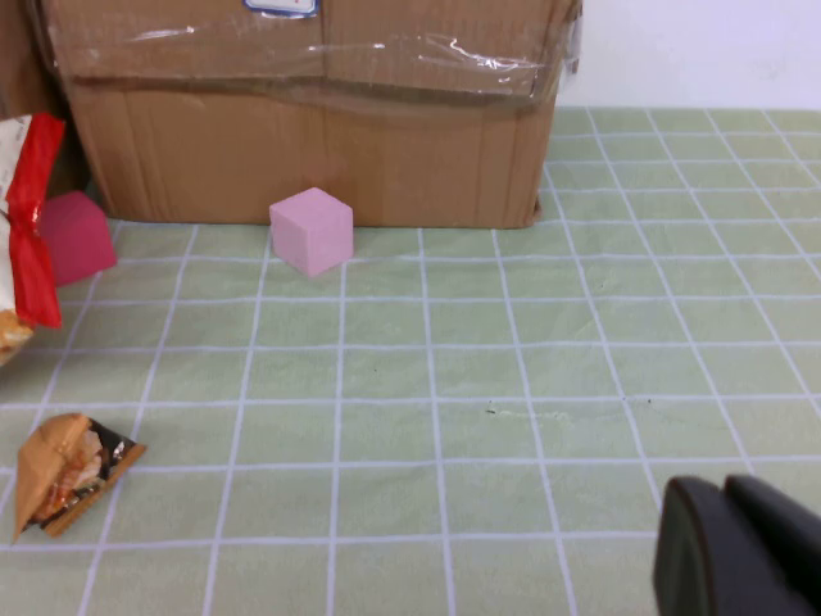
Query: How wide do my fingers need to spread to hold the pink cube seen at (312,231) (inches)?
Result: 1.9 in
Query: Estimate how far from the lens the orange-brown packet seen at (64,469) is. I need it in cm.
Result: 30.6 cm
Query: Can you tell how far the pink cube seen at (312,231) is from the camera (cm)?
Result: 40.6 cm
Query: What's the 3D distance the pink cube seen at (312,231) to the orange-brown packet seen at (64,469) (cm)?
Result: 16.8 cm
